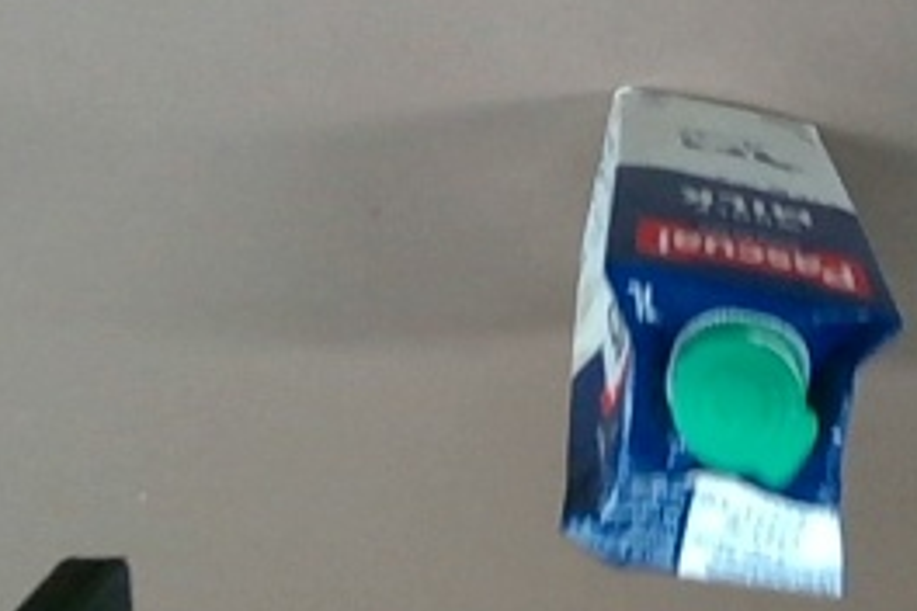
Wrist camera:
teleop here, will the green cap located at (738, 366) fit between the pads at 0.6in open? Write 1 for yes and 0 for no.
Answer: 0
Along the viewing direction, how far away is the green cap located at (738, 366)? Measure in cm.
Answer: about 30.3cm
